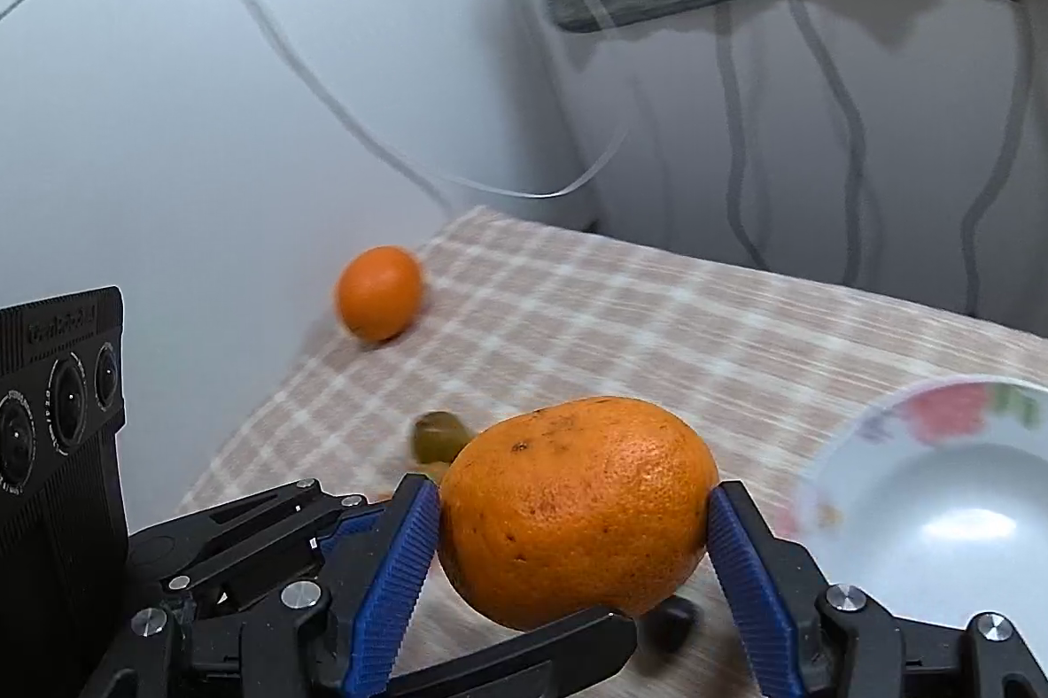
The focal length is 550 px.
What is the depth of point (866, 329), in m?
0.265
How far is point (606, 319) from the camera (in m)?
0.337
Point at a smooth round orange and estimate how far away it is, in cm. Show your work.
Pixel: (383, 284)
Opposite edges: (346, 327), (414, 258)
Apparent size = √((414 - 346)² + (327 - 258)²) = 97 px
Actual size ≈ 7.2 cm
Depth = focal length · actual size / apparent size = 550 · 7.2 / 97 = 40.8 cm
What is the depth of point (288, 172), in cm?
37.9
